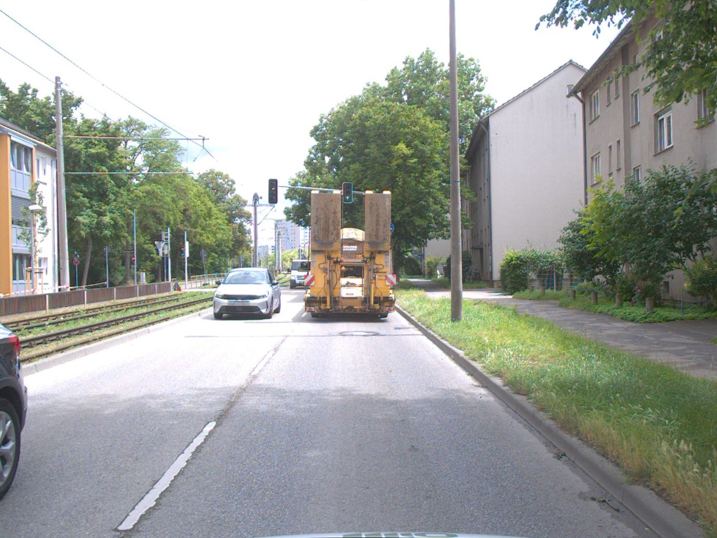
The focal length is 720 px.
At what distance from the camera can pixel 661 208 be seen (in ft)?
58.1

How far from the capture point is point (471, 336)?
1313 centimetres

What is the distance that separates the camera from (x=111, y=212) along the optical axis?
4397 centimetres

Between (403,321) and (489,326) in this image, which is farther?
(403,321)

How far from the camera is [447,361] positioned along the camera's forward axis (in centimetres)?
1182

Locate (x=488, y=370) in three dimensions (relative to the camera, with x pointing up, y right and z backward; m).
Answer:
(-1.31, 1.77, -9.85)

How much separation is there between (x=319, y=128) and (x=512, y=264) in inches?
802

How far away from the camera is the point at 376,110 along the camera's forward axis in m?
41.5

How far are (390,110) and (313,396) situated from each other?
34.6 metres

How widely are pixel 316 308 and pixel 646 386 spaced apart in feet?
43.3

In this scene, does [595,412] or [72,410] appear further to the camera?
[72,410]

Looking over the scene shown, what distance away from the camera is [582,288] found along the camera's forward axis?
2873cm

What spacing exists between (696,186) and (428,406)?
380 cm

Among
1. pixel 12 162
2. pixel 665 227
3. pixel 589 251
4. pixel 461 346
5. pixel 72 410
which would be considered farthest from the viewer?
pixel 12 162

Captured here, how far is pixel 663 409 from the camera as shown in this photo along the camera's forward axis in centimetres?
626

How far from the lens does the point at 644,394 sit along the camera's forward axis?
7.10 meters

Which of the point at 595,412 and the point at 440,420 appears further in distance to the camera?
the point at 440,420

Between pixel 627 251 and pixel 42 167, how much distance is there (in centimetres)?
3324

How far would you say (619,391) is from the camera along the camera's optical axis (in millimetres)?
7414

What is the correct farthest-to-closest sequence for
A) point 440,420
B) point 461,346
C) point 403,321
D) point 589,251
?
point 589,251 → point 403,321 → point 461,346 → point 440,420

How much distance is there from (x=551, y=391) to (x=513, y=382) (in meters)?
1.20

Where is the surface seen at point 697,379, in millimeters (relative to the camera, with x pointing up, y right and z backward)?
(-1141, 3668, -7806)

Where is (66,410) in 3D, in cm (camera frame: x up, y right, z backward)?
(-146, -314, -783)
